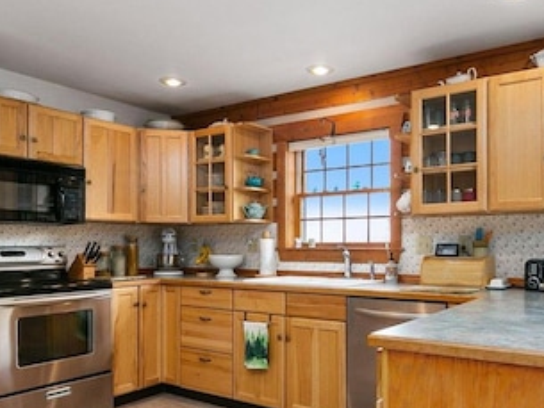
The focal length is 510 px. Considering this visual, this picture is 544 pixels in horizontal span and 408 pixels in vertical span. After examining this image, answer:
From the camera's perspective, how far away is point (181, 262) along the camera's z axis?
5.05m

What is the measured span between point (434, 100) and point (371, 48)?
1.76ft

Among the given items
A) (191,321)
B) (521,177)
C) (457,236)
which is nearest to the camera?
(521,177)

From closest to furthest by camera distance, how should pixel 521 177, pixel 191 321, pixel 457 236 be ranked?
pixel 521 177 < pixel 457 236 < pixel 191 321

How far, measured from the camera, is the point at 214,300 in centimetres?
390

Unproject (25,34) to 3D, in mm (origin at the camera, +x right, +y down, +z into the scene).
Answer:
(-1462, -994, 3450)

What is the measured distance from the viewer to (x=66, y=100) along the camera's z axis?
4.52 metres

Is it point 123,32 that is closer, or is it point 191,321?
point 123,32

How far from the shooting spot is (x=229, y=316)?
3793mm

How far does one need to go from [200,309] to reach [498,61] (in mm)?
2746

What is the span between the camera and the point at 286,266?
4388 mm

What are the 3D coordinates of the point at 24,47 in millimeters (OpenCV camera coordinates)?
(-1563, -975, 3653)

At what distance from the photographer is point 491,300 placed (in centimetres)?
248

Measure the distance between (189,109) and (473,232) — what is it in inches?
115

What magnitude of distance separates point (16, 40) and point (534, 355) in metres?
3.50

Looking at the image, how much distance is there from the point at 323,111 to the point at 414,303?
195cm

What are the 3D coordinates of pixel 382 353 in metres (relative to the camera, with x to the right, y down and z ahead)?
(0.35, 0.47, 1.52)

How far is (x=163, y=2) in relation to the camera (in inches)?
116

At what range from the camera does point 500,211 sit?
297 cm

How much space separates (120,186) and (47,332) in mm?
1367

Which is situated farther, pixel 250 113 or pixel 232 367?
pixel 250 113

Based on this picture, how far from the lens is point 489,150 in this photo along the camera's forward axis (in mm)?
3020
